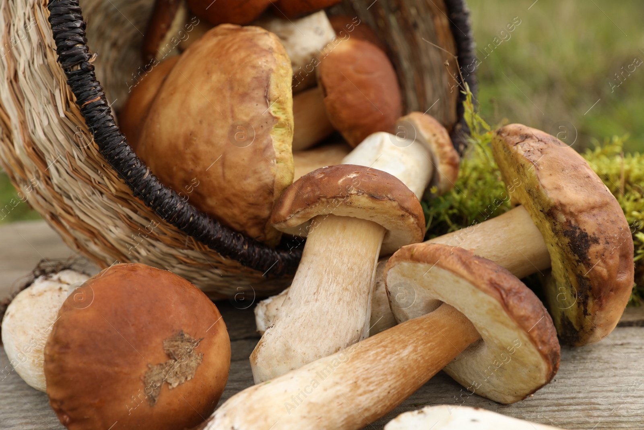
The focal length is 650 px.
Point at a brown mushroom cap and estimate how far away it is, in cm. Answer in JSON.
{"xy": [571, 230], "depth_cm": 28.5}
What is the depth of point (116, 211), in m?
0.321
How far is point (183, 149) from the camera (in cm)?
33.1
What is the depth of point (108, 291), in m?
0.267
